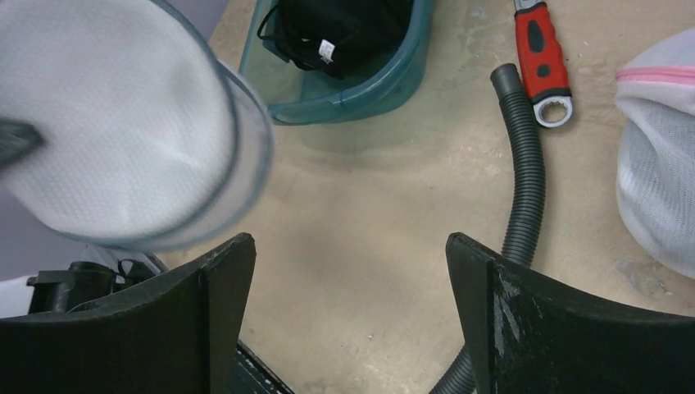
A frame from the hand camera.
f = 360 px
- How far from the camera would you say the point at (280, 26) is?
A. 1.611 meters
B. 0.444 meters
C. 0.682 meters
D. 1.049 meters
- B
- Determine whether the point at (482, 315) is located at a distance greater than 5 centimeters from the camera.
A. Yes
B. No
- A
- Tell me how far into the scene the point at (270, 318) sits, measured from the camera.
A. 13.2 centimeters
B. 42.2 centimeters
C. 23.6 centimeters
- B
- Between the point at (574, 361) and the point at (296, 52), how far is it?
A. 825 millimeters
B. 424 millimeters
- B
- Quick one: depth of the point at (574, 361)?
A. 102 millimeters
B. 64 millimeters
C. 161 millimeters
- B
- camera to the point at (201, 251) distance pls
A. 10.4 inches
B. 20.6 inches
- B
